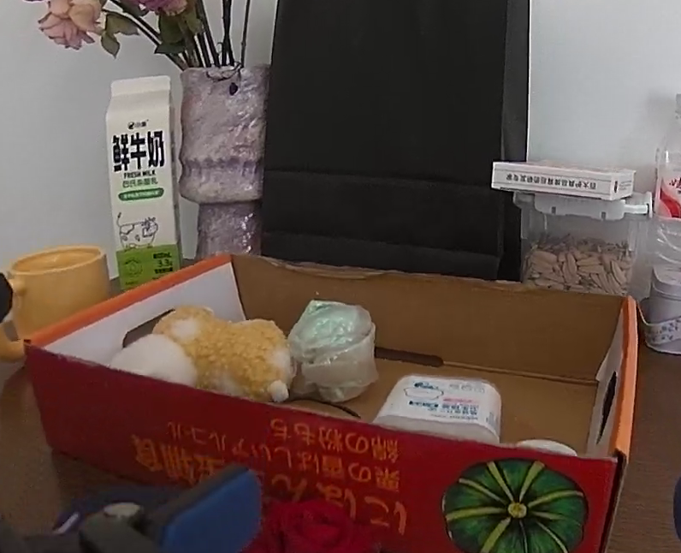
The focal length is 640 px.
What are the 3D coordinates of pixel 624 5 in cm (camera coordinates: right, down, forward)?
(27.6, -28.4, 56.1)

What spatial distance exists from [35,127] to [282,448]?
935 mm

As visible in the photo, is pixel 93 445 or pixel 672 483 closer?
pixel 672 483

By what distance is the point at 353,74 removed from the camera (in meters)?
0.598

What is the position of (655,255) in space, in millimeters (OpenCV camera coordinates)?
(298, -23, 555)

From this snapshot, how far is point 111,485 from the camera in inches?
12.95

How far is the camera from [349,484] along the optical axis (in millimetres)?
265

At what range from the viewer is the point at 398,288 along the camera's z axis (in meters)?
0.479

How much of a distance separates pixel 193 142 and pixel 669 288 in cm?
50.3

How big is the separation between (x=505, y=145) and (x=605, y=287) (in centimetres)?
15.5

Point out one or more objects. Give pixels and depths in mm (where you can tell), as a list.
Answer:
- white cap (546, 447)
- pale green wrapped ball (336, 347): 406 mm
- white wipes pack (443, 402): 323 mm
- seed jar (576, 252): 528 mm
- yellow-white plush toy (212, 355): 399 mm
- red cardboard box (315, 449): 266 mm

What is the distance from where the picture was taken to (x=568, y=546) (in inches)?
9.01

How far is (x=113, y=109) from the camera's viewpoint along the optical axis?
0.656 m

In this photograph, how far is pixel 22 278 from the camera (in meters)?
0.490

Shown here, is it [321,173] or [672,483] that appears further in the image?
[321,173]

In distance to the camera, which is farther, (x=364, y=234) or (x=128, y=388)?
(x=364, y=234)

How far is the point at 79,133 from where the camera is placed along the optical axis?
0.934 metres

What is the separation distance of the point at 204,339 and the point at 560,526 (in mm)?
255
